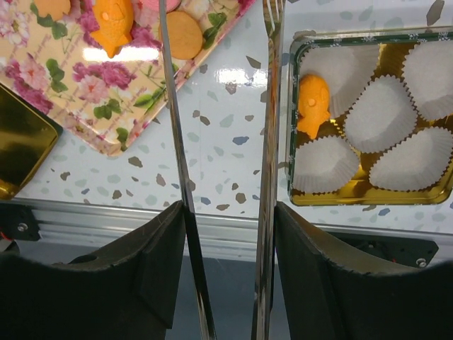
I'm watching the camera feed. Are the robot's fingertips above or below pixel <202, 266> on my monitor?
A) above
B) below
A)
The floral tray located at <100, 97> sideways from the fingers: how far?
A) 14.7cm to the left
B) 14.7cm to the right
A)
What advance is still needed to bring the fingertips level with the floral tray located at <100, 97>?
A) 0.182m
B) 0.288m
A)
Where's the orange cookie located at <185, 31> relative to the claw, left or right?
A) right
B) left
B)
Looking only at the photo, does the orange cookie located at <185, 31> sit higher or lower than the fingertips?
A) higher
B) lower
A)
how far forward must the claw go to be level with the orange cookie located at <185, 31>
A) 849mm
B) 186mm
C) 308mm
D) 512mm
B)
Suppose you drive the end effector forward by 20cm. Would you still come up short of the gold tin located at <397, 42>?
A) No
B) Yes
A)
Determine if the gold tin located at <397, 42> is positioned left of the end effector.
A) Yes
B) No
B)
